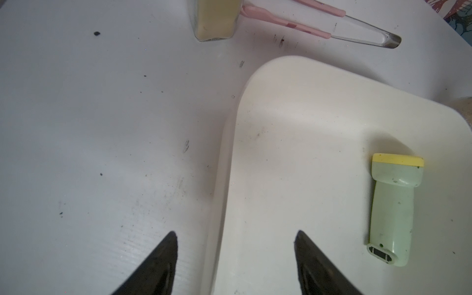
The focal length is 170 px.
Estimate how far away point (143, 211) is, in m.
0.157
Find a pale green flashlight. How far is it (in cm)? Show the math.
Position in the image: (397, 170)
Edge pixels: (387, 263), (398, 155)
Apparent span = sqrt((398 - 387)^2 + (263 - 155)^2) = 109 px
Physical span ≈ 11.7 cm
Distance from the camera = focal length * physical span / apparent span = 170 * 11.7 / 109 = 18.2 cm
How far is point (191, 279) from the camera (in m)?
0.162
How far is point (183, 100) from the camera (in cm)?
17.2
